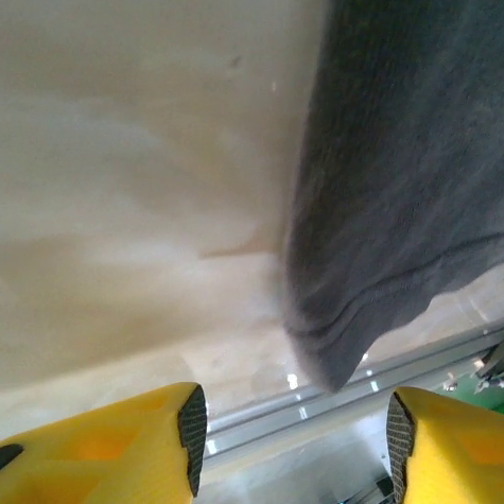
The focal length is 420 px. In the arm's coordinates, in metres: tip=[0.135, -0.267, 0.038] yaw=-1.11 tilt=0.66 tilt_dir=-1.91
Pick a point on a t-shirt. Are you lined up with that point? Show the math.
T-shirt: at (438, 154)
Going straight down, the gripper lands at: (247, 313)
Gap right in the image ≈ 0.045 m
Gap up in the image ≈ 0.039 m
Image right, in the arm's axes = (cos(yaw), sin(yaw)) = (cos(-1.11), sin(-1.11)) = (0.445, -0.896)
Image up, in the arm's axes = (-sin(yaw), cos(yaw)) = (0.896, 0.445)
Move = gap right * image right + gap up * image up = 0.045 * (0.445, -0.896) + 0.039 * (0.896, 0.445) = (0.055, -0.023) m
Goal = tip + move = (0.135, -0.267) + (0.055, -0.023) = (0.190, -0.290) m
Distance to move = sqrt(0.055^2 + (-0.023)^2) = 0.060 m
Lined up (within 0.02 m)? 0.060 >= 0.02, so no
